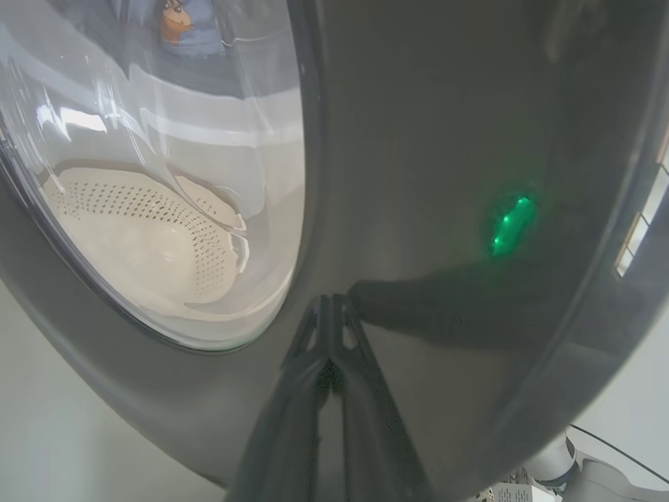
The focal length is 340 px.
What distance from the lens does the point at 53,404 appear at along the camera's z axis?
455 mm

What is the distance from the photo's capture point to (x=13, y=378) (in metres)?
0.438

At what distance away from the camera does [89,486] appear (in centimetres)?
44.3

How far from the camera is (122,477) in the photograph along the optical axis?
0.465 meters

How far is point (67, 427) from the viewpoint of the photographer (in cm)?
45.5

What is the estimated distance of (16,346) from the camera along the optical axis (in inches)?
17.76

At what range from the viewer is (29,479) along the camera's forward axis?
411mm

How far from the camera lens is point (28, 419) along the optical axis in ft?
1.418

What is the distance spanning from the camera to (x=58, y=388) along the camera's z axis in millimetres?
465
